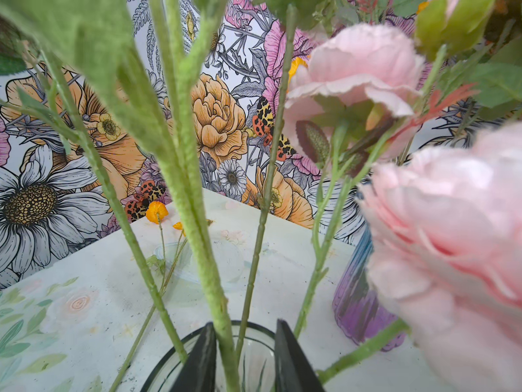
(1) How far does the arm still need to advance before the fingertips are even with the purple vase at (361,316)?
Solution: 0.156 m
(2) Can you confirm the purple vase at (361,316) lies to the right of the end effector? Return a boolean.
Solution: True
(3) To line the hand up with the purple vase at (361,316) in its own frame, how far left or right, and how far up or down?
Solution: Right 0.173 m; down 0.190 m
